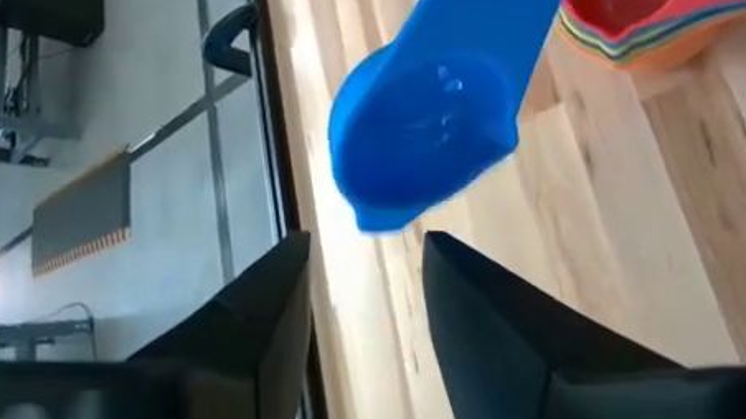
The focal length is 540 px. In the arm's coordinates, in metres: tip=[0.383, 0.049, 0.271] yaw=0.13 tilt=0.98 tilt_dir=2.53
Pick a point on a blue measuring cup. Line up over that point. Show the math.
Blue measuring cup: pixel (426, 104)
Where the gripper would land: (721, 280)
Gap right in the picture ≈ -0.001 m
Gap up in the picture ≈ 0.039 m
Picture right, in the arm's axes = (cos(yaw), sin(yaw)) = (cos(0.13), sin(0.13)) = (0.992, 0.130)
Picture up, in the arm's axes = (-sin(yaw), cos(yaw)) = (-0.130, 0.992)
Move = gap right × picture right + gap up × picture up = -0.001 × (0.992, 0.130) + 0.039 × (-0.130, 0.992) = (-0.006, 0.039) m
Target = tip + move = (0.383, 0.049) + (-0.006, 0.039) = (0.377, 0.088) m
Length of the move = √((-0.006)² + 0.039²) = 0.039 m
Lined up to begin with (within 0.02 m)? 0.039 ≥ 0.02, so no
